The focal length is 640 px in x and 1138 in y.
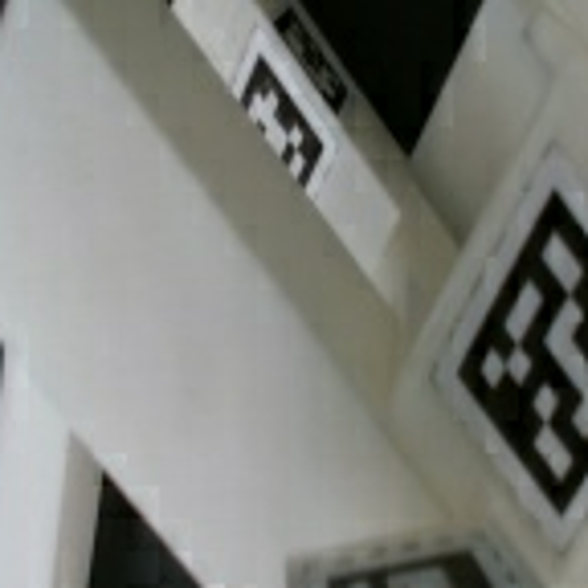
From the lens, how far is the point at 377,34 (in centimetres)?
18.6

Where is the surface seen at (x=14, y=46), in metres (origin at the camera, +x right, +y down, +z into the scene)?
(-0.040, -0.020, 0.098)

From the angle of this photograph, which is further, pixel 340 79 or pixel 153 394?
pixel 340 79

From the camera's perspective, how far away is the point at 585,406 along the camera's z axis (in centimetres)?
9.1

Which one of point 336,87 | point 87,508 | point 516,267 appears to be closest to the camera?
point 516,267

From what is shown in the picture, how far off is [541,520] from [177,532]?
2.28 inches

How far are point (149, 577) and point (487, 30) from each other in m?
0.155

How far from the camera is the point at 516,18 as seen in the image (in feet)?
0.583

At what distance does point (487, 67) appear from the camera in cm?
18.1

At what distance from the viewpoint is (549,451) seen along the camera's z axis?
0.094 m

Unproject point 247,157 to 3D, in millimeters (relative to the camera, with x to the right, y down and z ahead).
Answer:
(-8, -13, 112)

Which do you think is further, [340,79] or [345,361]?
[340,79]

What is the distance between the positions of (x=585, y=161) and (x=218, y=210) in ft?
0.173

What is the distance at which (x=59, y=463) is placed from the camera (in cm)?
19.9

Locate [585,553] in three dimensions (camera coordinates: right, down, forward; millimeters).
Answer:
(45, 22, 95)

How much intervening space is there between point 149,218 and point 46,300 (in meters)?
0.019

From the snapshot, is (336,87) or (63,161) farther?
(336,87)

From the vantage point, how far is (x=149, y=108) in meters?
0.098

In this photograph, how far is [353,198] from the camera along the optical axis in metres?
0.169

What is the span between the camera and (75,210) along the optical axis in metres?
0.102

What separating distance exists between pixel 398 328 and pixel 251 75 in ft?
0.224

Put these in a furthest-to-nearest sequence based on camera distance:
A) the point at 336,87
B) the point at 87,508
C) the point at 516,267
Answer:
the point at 87,508 → the point at 336,87 → the point at 516,267

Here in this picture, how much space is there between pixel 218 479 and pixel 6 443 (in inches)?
4.72
